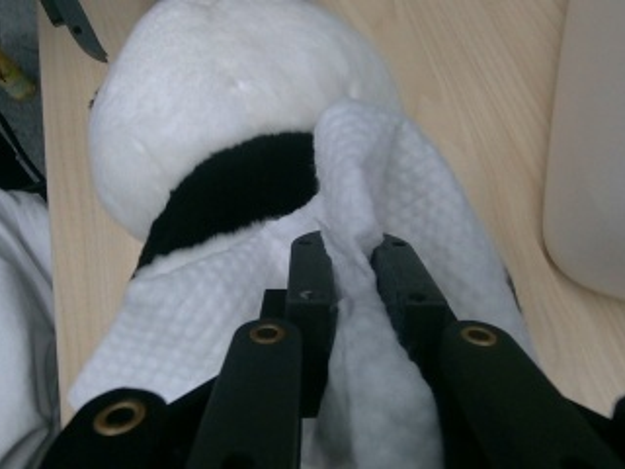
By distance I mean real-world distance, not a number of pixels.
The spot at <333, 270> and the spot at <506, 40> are 27.5 cm apart.
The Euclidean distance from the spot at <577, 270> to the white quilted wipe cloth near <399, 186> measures 13.2 cm.
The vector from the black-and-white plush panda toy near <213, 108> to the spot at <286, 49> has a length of 3.5 cm.
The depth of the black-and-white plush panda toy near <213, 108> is 14.6 cm.
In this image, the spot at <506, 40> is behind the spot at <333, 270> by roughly 19.8 cm.
